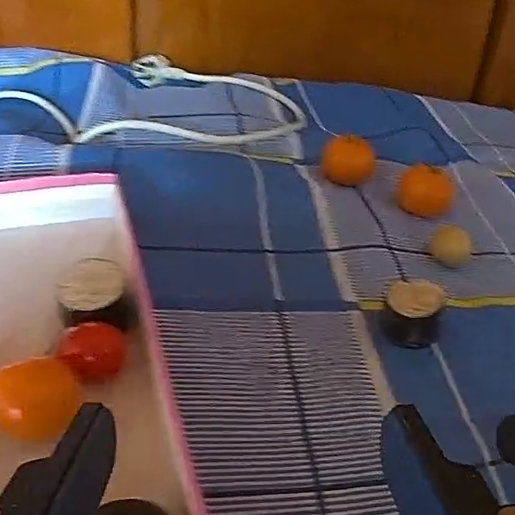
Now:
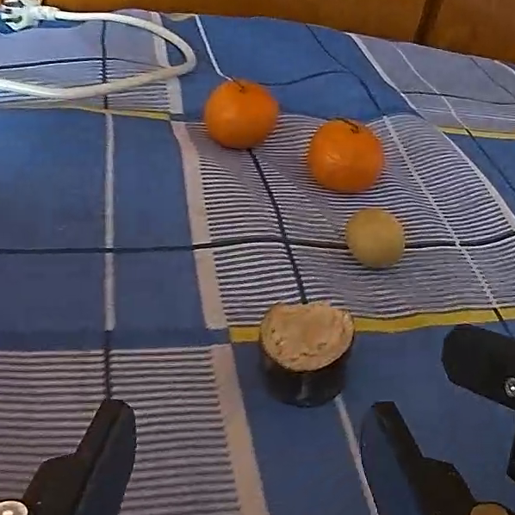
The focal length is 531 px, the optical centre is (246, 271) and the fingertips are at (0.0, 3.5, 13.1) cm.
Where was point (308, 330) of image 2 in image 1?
[417, 294]
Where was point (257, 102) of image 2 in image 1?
[359, 152]
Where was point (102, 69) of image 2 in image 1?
[237, 122]
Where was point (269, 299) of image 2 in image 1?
[382, 283]
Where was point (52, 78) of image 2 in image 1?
[200, 127]
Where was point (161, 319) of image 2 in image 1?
[312, 295]
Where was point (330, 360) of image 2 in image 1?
[431, 312]
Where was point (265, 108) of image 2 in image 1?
[365, 157]
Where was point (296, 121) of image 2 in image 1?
[387, 166]
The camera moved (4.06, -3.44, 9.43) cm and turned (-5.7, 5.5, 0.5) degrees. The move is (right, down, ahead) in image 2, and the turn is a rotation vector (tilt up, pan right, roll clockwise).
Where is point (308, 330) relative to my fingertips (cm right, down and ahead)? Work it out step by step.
Match in image 1: (417, 294)
Lens distortion: small
Without the rotation = (417, 294) rotated by (5.7, -5.5, -0.5) degrees = (362, 240)
Parallax in y = 240 - 330 = -90 px
Pixels from centre = 240 - 271 = -31 px
Depth = (focal length * move down - pixels from centre * move ahead) / parallax = (531 * (-3.44) - (-31) * 9.43) / (-90) = (-1826.64 - (-292.33)) / (-90) = -1534.31 / (-90) = 17.0 cm
Right of the camera = (x - centre x) * depth / focal length = (308 - 246) * 17.0 / 531 = 2.0 cm
Down from the camera = (y - centre y) * depth / focal length = (330 - 271) * 17.0 / 531 = 1.9 cm
From the fingertips = (right, down, depth) - fingertips = (2.0, 1.9, 17.0) - (0.0, 3.5, 13.1) = (2.0, -1.6, 3.9) cm
Between the fingers? no
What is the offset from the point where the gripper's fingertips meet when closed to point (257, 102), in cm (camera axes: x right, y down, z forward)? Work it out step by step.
Match in image 1: (359, 152)
Lens distortion: too large to triangulate
Depth ≈ 26.9 cm
Right of the camera ≈ 0.6 cm
Down from the camera ≈ -8.9 cm
From the fingertips = (right, down, depth) - fingertips = (0.6, -8.9, 26.9) - (0.0, 3.5, 13.1) = (0.6, -12.4, 13.8) cm
Between the fingers? no
